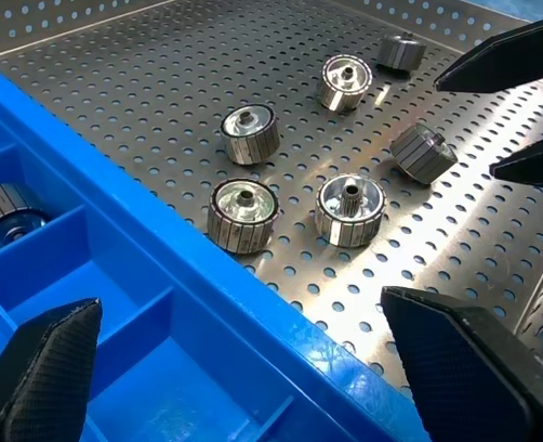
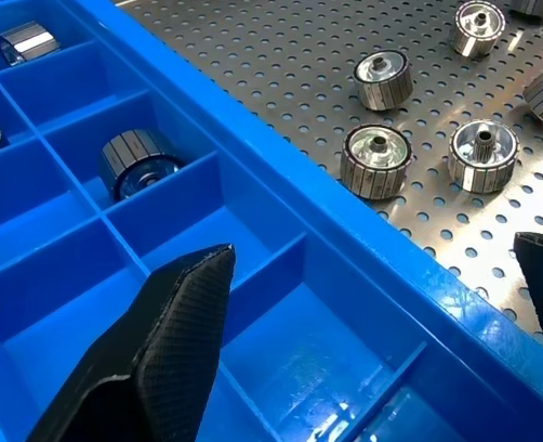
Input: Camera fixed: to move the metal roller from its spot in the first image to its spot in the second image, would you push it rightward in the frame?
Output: yes
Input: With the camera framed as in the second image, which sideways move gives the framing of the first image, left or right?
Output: right
